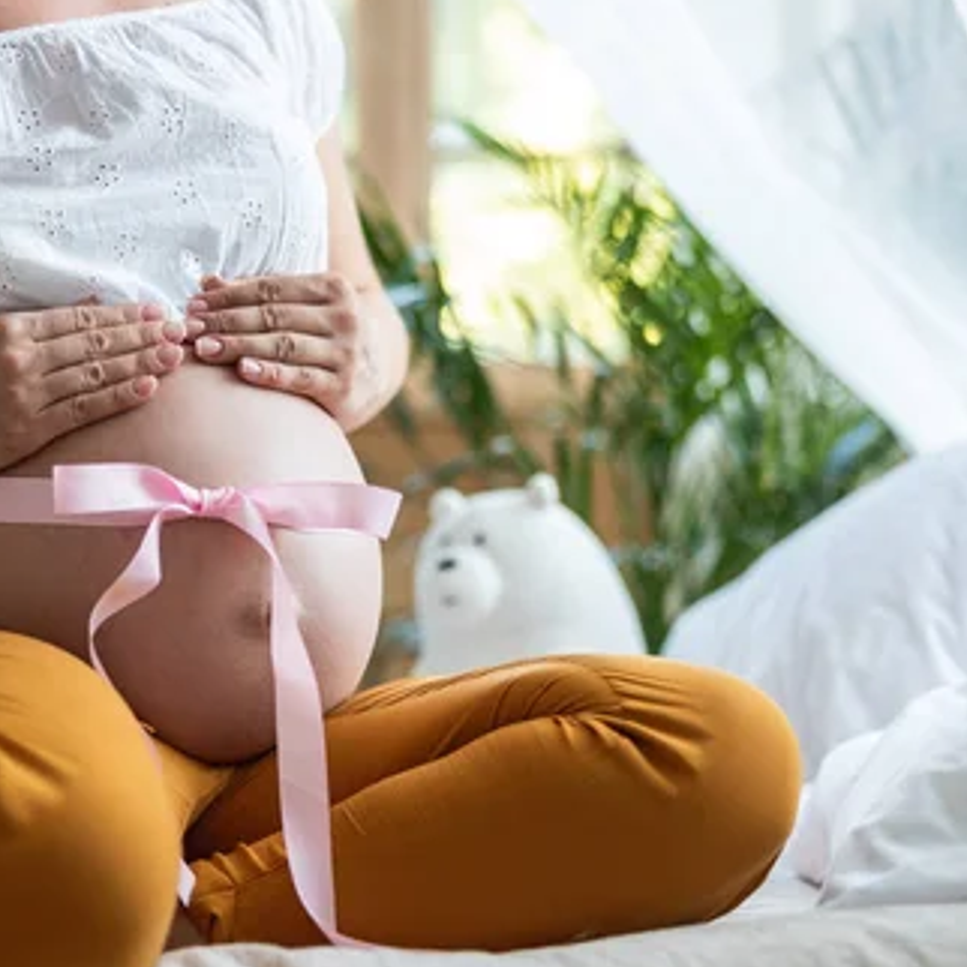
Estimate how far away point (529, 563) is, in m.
2.100
